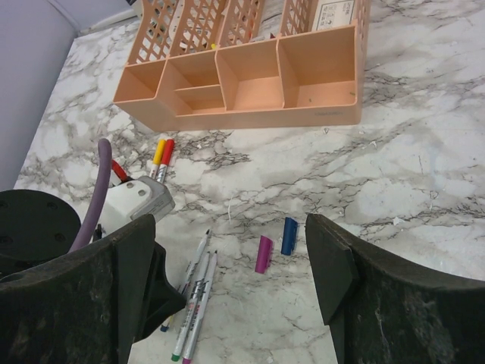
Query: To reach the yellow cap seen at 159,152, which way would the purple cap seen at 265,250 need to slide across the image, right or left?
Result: Left
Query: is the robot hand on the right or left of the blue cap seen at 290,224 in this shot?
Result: Left
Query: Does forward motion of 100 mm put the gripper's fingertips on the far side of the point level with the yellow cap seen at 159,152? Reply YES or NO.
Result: NO
